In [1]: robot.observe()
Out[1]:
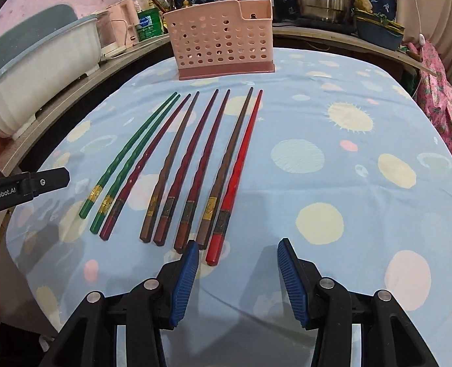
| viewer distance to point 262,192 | 15.5 centimeters. |
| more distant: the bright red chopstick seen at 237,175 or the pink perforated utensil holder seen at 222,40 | The pink perforated utensil holder. |
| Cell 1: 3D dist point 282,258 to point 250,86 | 25.8 centimeters. |
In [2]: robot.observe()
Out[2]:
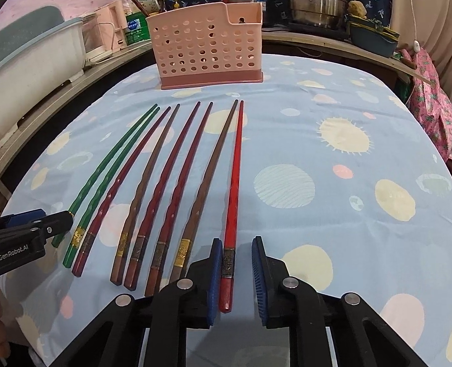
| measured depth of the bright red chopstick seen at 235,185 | 16.2 centimeters. |
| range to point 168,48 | 27.8 centimeters. |
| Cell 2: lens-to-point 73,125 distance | 31.6 centimeters. |
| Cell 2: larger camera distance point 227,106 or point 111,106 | Point 111,106. |
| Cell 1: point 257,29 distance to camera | 26.4 centimeters. |
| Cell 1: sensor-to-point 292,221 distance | 13.5 centimeters. |
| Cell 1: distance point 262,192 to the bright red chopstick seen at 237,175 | 2.8 centimeters. |
